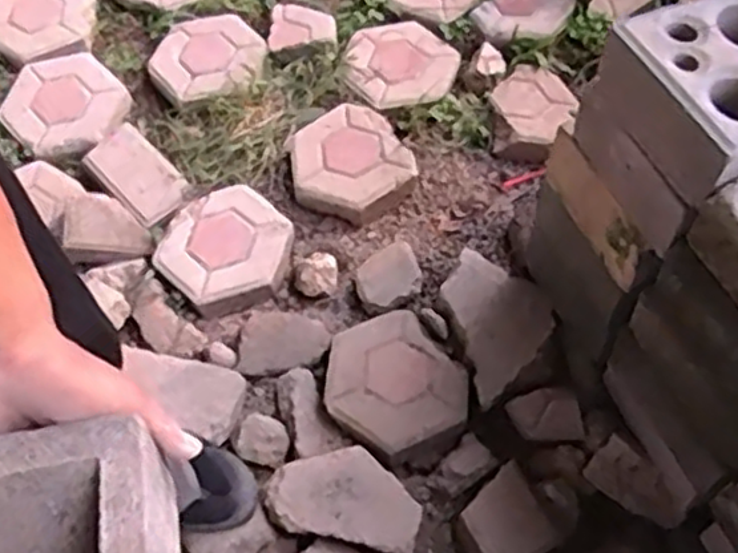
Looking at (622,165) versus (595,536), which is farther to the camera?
(595,536)

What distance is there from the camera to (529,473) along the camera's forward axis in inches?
45.30

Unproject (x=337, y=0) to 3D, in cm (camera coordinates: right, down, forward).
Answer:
(-6.0, -52.4, 154.7)

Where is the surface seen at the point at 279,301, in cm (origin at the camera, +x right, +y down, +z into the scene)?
(-13.7, 3.7, 127.7)

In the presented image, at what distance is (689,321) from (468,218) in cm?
52.0

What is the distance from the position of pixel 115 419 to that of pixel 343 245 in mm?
904

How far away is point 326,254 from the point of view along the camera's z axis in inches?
50.07

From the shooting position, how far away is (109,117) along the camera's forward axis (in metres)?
1.449

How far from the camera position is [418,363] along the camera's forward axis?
117.8cm

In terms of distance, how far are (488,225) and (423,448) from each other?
380 millimetres

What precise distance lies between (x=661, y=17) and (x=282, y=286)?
0.688 metres

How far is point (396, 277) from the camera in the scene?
4.045 ft

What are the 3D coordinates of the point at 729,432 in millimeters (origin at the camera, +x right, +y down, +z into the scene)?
(381, 165, 876)

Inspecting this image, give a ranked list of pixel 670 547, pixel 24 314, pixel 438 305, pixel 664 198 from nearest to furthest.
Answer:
pixel 24 314 < pixel 664 198 < pixel 670 547 < pixel 438 305

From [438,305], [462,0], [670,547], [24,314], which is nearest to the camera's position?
[24,314]

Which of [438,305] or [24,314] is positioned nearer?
[24,314]

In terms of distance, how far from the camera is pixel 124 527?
388 millimetres

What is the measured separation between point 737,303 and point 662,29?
0.287 metres

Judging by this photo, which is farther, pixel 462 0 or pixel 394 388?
pixel 462 0

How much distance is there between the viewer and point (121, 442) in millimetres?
413

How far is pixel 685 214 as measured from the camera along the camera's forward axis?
0.825 metres

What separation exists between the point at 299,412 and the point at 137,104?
0.672 metres

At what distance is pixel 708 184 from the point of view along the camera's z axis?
2.544 feet
